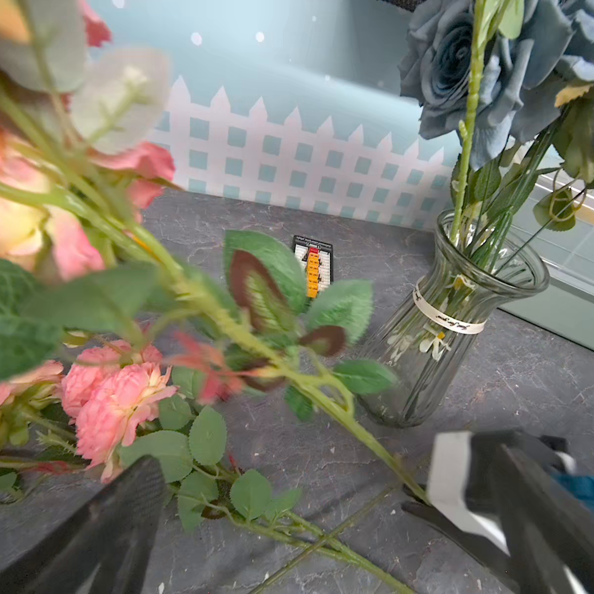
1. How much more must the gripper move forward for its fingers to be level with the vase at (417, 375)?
18.8 cm
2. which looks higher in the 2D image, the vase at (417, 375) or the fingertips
the vase at (417, 375)
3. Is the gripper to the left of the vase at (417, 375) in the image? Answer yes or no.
yes
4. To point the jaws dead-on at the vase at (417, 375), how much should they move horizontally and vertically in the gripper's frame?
right: 8.9 cm, down: 12.7 cm
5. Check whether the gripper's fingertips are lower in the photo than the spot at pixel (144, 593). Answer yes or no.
no
